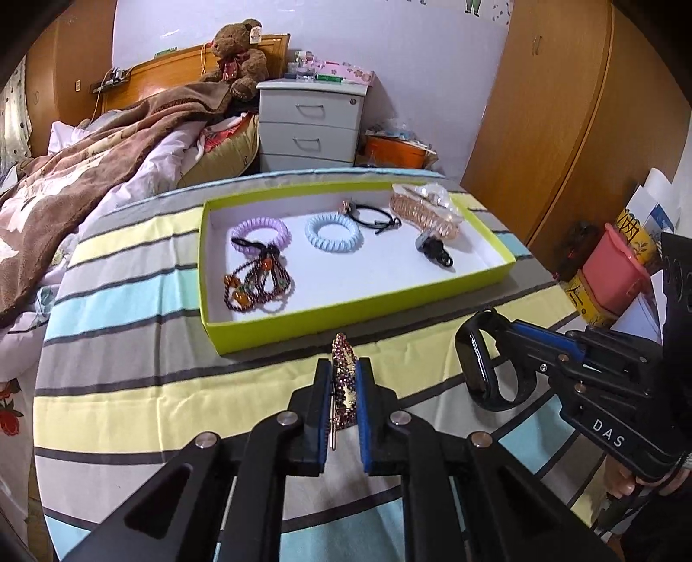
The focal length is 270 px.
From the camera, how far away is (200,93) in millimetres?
708

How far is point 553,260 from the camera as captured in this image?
27.60 inches

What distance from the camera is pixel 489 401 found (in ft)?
0.381

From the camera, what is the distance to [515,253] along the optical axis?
0.952 ft

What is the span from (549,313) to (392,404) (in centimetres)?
25.6

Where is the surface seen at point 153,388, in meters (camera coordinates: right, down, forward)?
(-0.123, 0.060, 0.135)

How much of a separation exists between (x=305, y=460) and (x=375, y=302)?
0.122 meters

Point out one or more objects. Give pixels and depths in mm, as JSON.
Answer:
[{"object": "lime-green tray", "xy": [346, 314], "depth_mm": 172}, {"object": "rhinestone hair clip", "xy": [343, 376], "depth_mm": 126}]

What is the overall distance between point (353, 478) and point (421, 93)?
4.895 ft

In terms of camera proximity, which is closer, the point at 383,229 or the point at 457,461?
the point at 457,461

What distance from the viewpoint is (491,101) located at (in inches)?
35.23

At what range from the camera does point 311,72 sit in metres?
0.806

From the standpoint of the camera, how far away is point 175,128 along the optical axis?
1.790 ft

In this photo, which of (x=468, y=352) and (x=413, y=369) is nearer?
(x=468, y=352)

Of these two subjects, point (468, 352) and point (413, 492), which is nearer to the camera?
point (413, 492)

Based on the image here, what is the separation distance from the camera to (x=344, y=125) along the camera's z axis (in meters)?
0.822

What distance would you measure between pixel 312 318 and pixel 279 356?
0.035 m

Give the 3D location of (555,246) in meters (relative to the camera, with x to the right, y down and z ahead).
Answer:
(0.706, -0.169, 0.659)
